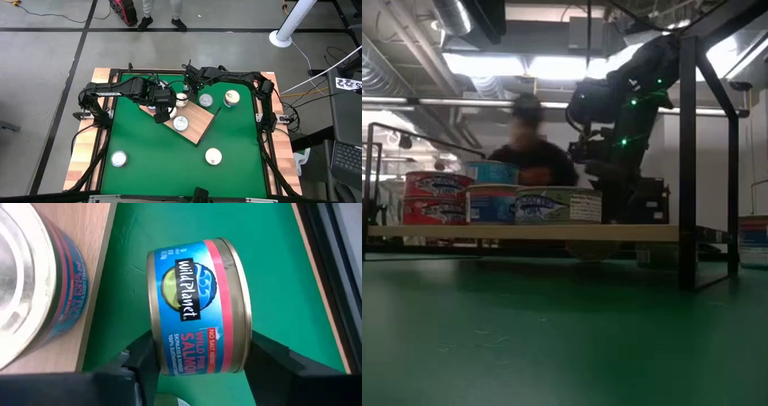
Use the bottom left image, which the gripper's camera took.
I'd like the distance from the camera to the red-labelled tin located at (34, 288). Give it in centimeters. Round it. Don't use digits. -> seven centimetres
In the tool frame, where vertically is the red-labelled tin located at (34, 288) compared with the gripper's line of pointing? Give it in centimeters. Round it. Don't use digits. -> four centimetres up
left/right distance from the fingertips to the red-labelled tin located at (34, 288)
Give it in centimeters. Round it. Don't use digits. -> six centimetres left
